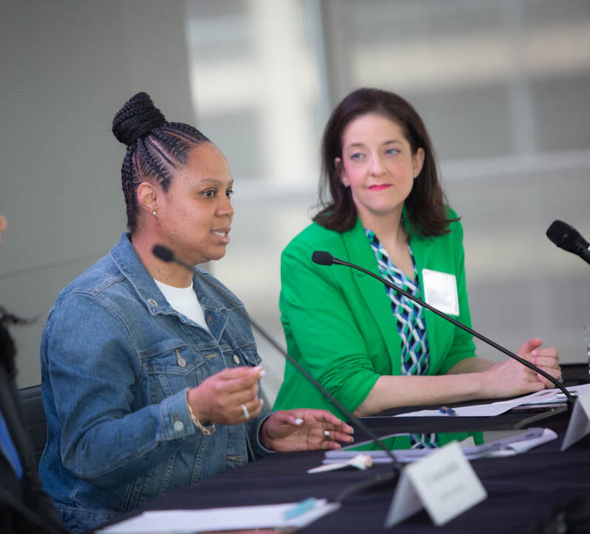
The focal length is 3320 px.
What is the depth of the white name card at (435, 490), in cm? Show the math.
Opposite edges: (384, 526), (477, 476)
Physical size parallel to the image plane ≈ 14.4 cm
Size in pixels = √((477 − 384)² + (526 − 476)²) = 106 px
Depth = focal length × physical size ÷ size in pixels = 3320 × 14.4 ÷ 106 = 451.0 cm
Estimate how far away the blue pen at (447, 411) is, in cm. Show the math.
Opposite edges: (438, 410), (455, 412)
Physical size parallel to the image plane ≈ 2.7 cm
Size in pixels = √((455 − 438)² + (412 − 410)²) = 17 px
Depth = focal length × physical size ÷ size in pixels = 3320 × 2.7 ÷ 17 = 527.3 cm
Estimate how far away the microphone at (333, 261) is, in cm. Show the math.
Opposite edges: (312, 252), (573, 396)
Physical size parallel to the image plane ≈ 44.6 cm
Size in pixels = √((573 − 312)² + (396 − 252)²) = 298 px
Depth = focal length × physical size ÷ size in pixels = 3320 × 44.6 ÷ 298 = 496.9 cm
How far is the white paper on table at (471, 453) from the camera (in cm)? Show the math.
Opposite edges: (324, 463), (557, 437)
Physical size parallel to the image plane ≈ 33.4 cm
Size in pixels = √((557 − 324)² + (463 − 437)²) = 234 px
Depth = focal length × physical size ÷ size in pixels = 3320 × 33.4 ÷ 234 = 473.9 cm
